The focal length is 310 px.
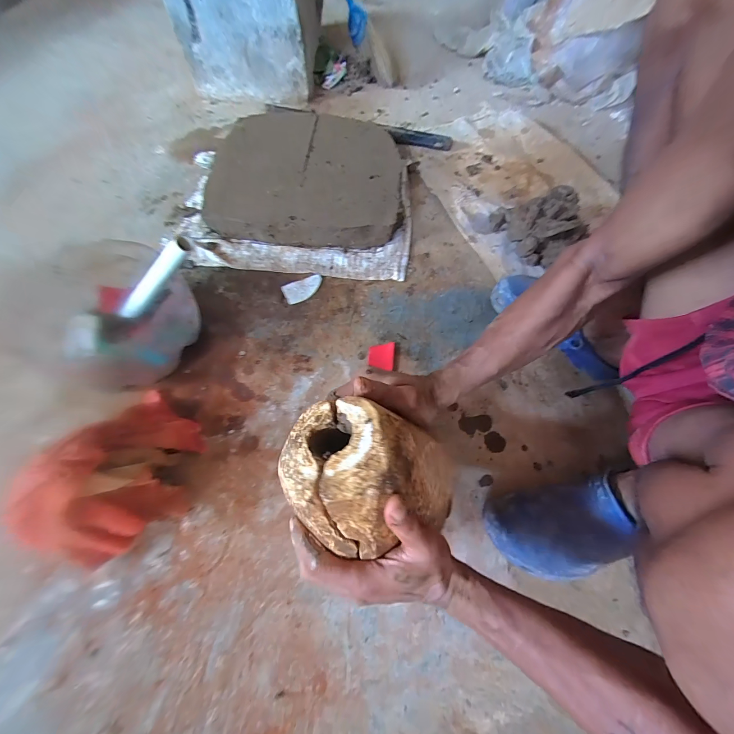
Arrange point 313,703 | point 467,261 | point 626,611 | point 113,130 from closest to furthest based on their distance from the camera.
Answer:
point 313,703
point 626,611
point 467,261
point 113,130

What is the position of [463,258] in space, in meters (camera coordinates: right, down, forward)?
(0.210, -0.234, 0.679)

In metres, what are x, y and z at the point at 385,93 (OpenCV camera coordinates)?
(0.058, -0.873, 1.000)

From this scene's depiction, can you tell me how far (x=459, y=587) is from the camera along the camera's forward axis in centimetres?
27.5

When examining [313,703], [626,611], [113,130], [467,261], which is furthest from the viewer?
[113,130]

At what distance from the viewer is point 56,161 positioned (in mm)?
794

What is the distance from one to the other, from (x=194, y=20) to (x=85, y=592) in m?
1.32

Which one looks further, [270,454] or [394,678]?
[270,454]

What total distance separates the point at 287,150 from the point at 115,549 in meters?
0.78

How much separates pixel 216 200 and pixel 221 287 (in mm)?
166

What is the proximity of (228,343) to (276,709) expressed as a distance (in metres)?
0.51

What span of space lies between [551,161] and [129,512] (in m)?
1.15

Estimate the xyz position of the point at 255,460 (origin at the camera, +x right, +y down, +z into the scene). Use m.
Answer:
(-0.170, 0.143, 0.478)

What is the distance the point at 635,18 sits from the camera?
34.09 inches

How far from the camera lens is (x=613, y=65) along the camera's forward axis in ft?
3.03

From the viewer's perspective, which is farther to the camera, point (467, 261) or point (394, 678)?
point (467, 261)

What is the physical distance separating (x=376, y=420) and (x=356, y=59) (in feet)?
4.37

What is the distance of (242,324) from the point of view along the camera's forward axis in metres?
0.59

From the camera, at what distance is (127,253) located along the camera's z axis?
53.7cm

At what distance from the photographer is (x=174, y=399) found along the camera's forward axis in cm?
51.2

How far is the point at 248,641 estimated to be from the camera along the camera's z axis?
38.0 centimetres

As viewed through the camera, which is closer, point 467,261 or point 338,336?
point 338,336

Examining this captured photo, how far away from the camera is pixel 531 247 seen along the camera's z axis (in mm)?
652
